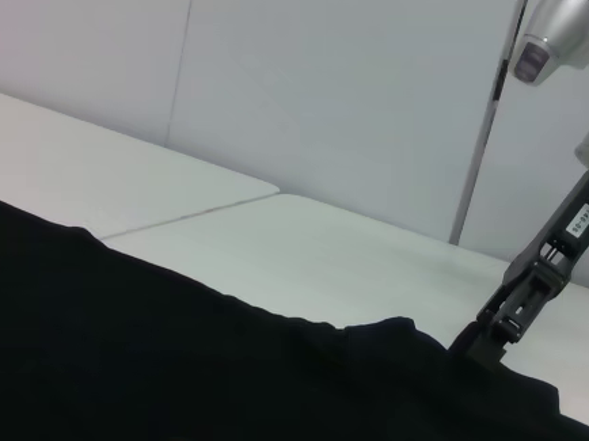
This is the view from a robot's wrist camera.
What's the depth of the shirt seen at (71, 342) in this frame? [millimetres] I'd estimate 448 mm.
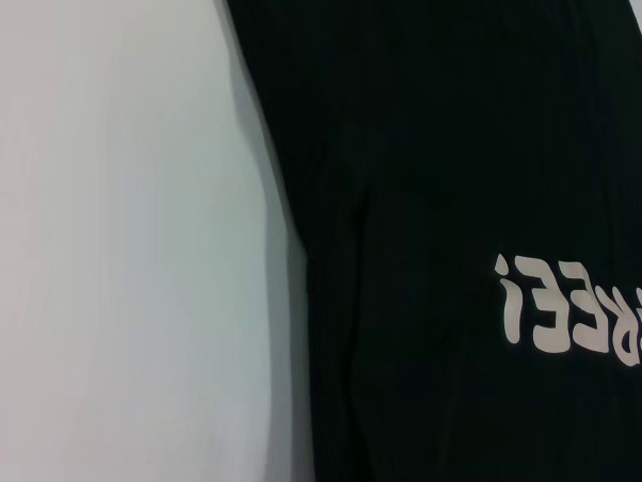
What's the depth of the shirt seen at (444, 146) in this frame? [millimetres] I'd estimate 333 mm.
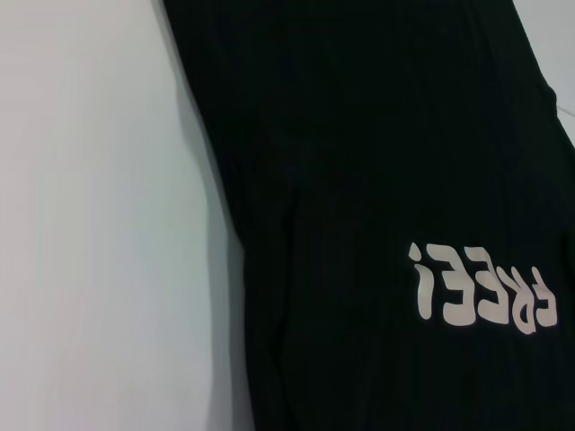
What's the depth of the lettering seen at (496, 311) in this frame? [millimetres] I'd estimate 352 mm.
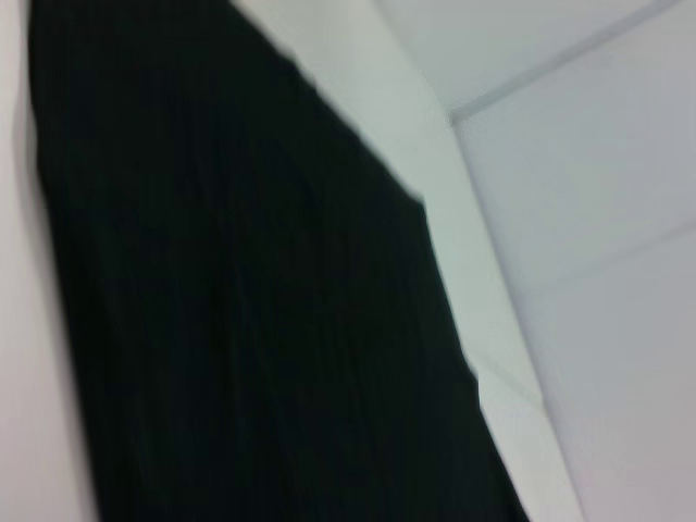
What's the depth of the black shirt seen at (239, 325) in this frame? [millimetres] I'd estimate 328 mm.
